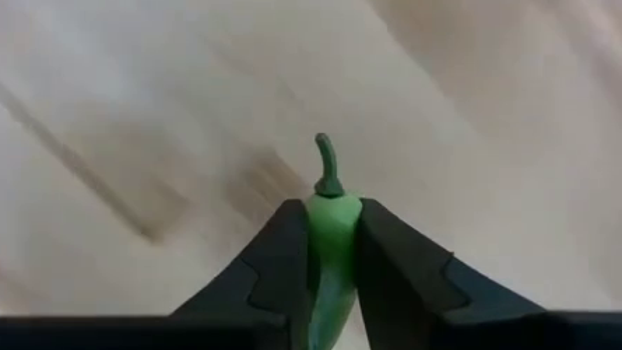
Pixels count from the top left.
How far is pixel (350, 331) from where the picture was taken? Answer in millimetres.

134 millimetres or so.

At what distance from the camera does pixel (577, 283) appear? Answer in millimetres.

Around 138 millimetres.

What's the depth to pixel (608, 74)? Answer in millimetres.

Pixel (608, 74) sits about 126 millimetres away.

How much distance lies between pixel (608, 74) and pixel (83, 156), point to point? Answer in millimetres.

Roughly 145 millimetres.

